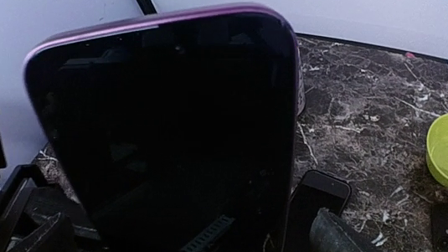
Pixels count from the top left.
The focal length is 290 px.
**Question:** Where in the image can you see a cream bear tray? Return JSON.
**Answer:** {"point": null}

